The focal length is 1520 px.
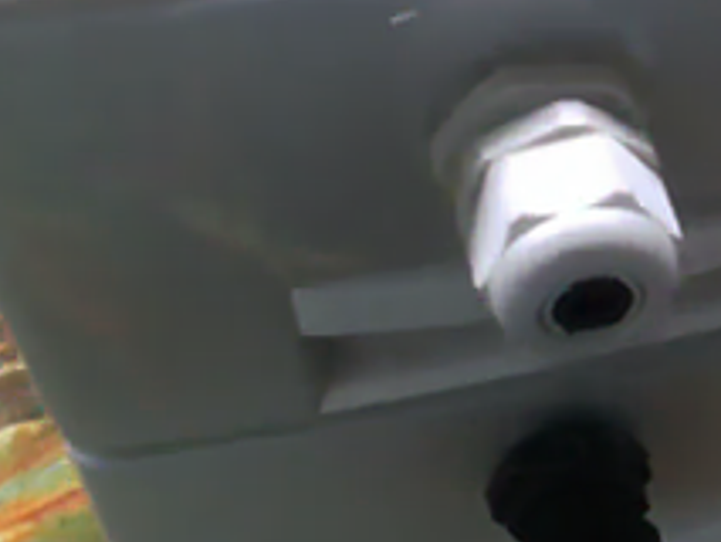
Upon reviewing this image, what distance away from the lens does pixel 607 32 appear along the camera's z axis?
0.21m

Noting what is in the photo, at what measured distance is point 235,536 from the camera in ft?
0.91

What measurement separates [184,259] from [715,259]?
83mm

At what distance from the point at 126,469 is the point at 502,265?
0.322 ft

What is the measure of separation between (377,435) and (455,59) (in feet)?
0.27

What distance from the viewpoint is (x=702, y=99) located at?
22.1cm

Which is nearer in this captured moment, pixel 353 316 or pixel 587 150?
pixel 587 150

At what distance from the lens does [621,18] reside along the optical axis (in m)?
0.21

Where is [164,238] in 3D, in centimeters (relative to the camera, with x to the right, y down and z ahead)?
(-2.8, -0.5, 22.9)

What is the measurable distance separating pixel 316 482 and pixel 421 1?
0.330 ft

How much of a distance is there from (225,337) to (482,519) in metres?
0.06

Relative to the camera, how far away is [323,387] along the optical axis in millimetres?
260

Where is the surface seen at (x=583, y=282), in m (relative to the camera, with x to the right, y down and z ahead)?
(0.029, 0.002, 0.199)

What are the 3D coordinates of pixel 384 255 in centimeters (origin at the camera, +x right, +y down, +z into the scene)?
(0.4, -0.2, 23.5)

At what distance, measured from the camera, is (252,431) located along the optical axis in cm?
26.5

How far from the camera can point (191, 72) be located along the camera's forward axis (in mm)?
208

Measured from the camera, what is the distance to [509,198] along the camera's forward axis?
0.647 ft

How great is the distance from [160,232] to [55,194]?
0.02 metres

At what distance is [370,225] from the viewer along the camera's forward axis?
9.06 inches
